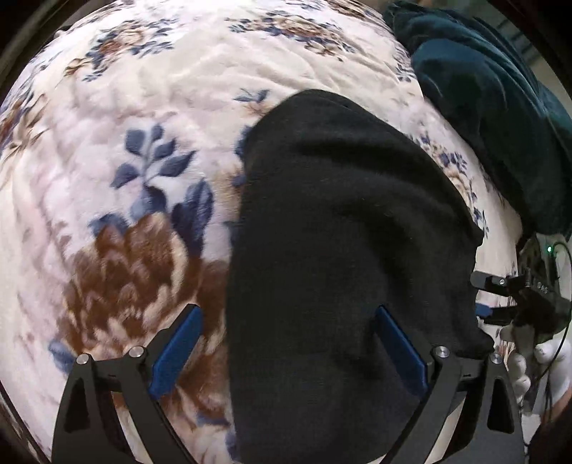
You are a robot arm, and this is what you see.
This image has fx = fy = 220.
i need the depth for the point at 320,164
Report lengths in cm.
12.2 centimetres

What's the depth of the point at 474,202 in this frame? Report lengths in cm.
24.4 centimetres

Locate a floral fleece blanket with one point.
143,107

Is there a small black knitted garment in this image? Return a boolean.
true

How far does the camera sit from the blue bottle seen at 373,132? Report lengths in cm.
no blue bottle visible

